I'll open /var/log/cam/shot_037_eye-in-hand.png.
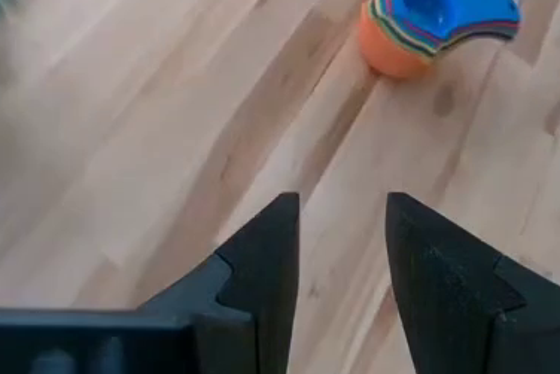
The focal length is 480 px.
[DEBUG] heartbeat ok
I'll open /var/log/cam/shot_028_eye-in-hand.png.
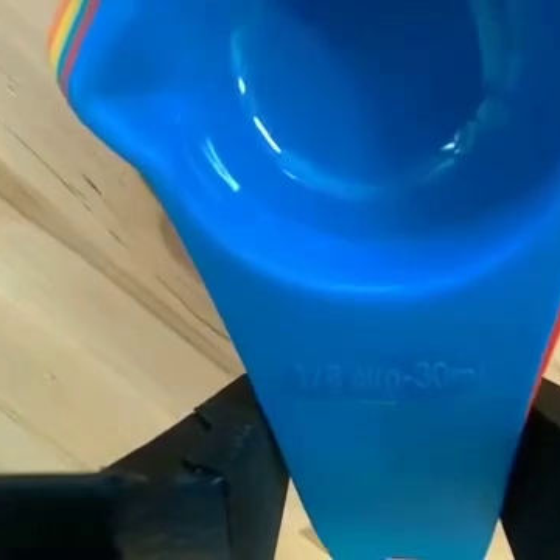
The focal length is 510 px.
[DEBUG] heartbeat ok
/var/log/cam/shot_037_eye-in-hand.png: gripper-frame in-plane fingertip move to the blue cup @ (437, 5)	Right: 10.0 cm; up: 1.8 cm.
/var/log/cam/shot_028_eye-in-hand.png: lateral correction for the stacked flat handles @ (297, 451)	Left.
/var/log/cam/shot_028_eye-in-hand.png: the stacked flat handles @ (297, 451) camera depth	7.8 cm.
